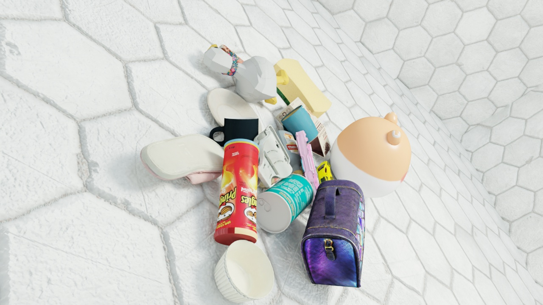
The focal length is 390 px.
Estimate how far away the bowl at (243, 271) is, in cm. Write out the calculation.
Opposite edges: (243, 240), (243, 302)
Actual size ≈ 11.9 cm
Size in pixels = 302 - 240 = 62 px
Distance from the camera = focal length * actual size / size in pixels = 390 * 11.9 / 62 = 74.9 cm
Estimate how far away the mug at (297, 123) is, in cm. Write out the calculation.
Opposite edges: (289, 112), (312, 140)
Actual size ≈ 11.5 cm
Size in pixels = sqrt((312 - 289)^2 + (140 - 112)^2) = 36 px
Distance from the camera = focal length * actual size / size in pixels = 390 * 11.5 / 36 = 124.6 cm
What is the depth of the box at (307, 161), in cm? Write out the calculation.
Opposite edges: (299, 131), (314, 197)
Actual size ≈ 19.8 cm
Size in pixels = sqrt((314 - 299)^2 + (197 - 131)^2) = 68 px
Distance from the camera = focal length * actual size / size in pixels = 390 * 19.8 / 68 = 113.6 cm
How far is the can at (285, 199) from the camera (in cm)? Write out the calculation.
Opposite edges: (258, 225), (305, 178)
Actual size ≈ 16.2 cm
Size in pixels = sqrt((305 - 258)^2 + (225 - 178)^2) = 66 px
Distance from the camera = focal length * actual size / size in pixels = 390 * 16.2 / 66 = 95.7 cm
